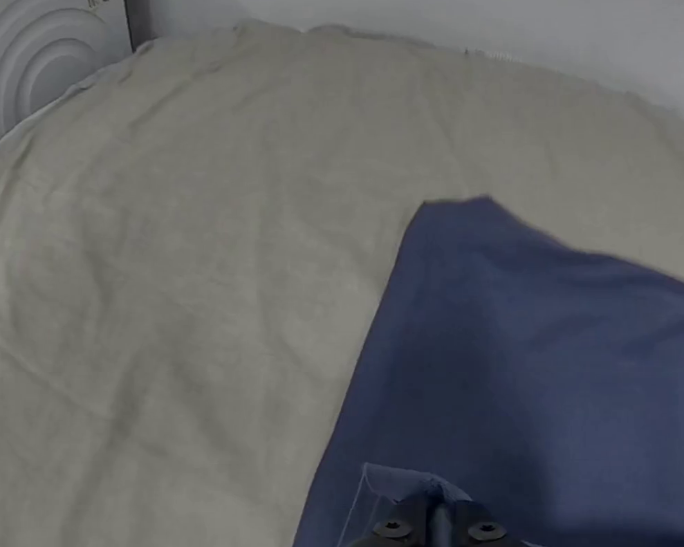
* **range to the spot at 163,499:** 15.4 cm.
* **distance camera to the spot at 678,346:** 17.4 cm.
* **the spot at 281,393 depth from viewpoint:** 18.6 cm.
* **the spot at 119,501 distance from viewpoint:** 15.4 cm.
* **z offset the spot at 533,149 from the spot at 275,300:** 12.1 cm.
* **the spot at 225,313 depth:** 22.4 cm.
